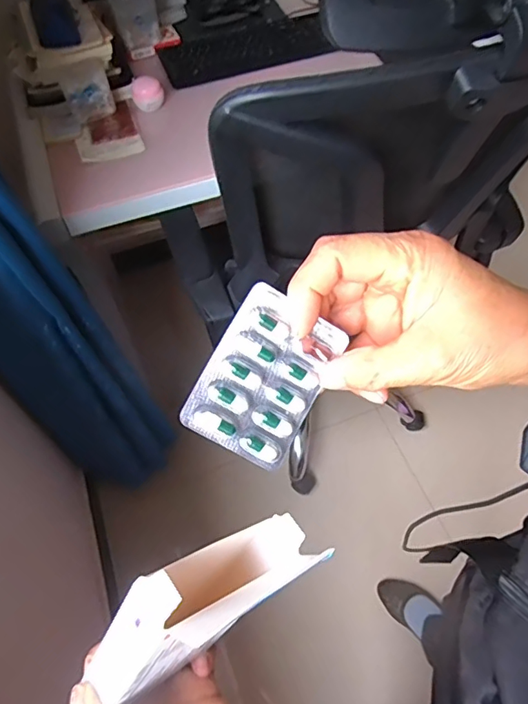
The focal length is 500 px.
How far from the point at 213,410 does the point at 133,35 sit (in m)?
1.077

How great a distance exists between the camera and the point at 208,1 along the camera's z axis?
107.7 cm

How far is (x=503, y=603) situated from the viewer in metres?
0.285

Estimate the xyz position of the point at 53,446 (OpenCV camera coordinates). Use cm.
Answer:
(-47.3, 21.2, 112.9)

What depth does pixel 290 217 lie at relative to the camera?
656 millimetres

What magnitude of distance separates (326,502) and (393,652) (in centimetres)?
35.0

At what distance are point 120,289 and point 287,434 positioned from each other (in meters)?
1.415

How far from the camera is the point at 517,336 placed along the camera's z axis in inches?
8.76

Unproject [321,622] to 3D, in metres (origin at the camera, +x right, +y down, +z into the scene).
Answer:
(0.130, 0.611, 1.136)

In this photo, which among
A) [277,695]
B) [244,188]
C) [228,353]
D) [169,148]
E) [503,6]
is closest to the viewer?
[228,353]

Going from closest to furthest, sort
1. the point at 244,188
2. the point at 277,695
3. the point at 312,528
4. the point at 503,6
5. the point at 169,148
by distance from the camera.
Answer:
1. the point at 503,6
2. the point at 244,188
3. the point at 169,148
4. the point at 277,695
5. the point at 312,528

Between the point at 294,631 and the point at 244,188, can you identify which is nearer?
the point at 244,188

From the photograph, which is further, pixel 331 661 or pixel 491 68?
pixel 331 661

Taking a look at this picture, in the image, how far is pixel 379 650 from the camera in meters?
1.113

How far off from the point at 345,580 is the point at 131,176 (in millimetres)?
985

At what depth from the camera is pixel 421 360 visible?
0.744ft

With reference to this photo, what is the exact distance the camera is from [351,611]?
1.147 metres

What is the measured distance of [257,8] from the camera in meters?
1.125

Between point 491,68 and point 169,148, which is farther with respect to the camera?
point 169,148

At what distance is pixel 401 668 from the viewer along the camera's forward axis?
1094 mm

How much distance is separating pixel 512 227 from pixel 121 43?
0.860 meters

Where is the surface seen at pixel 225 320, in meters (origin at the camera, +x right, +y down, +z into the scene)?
(-0.058, -0.048, 0.754)

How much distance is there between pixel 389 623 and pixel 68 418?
83.8 cm
